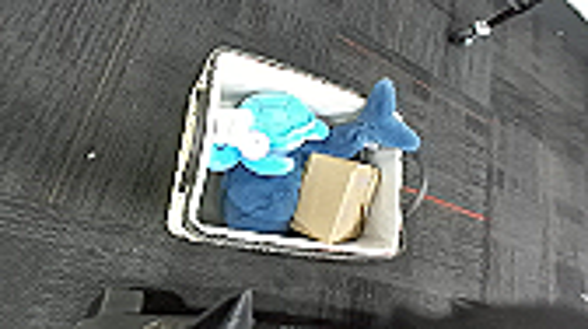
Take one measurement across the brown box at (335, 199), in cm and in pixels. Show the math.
Physical size ≈ 13.5 cm
Endpoints: (326, 239), (346, 157)
Size in pixels = √((346 - 326)² + (239 - 157)²) = 84 px
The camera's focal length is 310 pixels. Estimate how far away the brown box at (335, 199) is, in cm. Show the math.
Depth = focal length · physical size / size in pixels = 310 · 13.5 / 84 = 49.8 cm
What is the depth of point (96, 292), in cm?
50.3
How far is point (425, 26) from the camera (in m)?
0.98
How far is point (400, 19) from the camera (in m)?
0.94
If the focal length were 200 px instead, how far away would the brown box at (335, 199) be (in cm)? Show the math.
Depth = focal length · physical size / size in pixels = 200 · 13.5 / 84 = 32.1 cm
